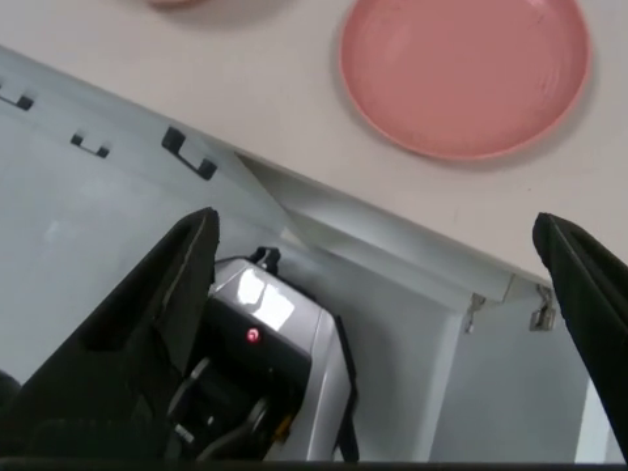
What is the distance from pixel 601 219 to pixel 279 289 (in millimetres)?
730

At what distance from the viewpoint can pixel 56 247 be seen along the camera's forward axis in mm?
1311

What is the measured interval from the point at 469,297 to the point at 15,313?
1274 millimetres

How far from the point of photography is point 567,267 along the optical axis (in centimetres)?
10.3

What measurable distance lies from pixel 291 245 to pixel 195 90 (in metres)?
0.795

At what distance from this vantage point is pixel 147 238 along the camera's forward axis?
1248 mm

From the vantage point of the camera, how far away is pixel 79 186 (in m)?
1.332

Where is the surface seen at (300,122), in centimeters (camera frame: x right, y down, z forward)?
(-1.1, -9.1, 34.5)

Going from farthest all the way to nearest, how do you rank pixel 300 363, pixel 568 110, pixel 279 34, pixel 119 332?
pixel 300 363
pixel 279 34
pixel 568 110
pixel 119 332

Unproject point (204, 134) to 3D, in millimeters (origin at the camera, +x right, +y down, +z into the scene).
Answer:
(-89, -83, 356)

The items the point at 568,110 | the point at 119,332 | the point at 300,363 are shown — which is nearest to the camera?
the point at 119,332

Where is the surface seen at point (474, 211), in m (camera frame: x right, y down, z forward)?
(0.118, -0.018, 0.308)

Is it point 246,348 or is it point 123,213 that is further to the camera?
point 123,213

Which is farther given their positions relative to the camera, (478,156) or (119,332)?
(478,156)

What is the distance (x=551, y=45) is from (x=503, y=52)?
0.118 ft

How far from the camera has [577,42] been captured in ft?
1.008

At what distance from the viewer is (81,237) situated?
129.8 cm

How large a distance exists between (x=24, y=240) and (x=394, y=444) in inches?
47.67

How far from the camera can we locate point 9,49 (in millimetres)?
407

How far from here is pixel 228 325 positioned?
37.55 inches

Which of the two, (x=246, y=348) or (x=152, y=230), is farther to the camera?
(x=152, y=230)

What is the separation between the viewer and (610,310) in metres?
0.085

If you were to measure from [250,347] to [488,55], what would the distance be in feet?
2.500
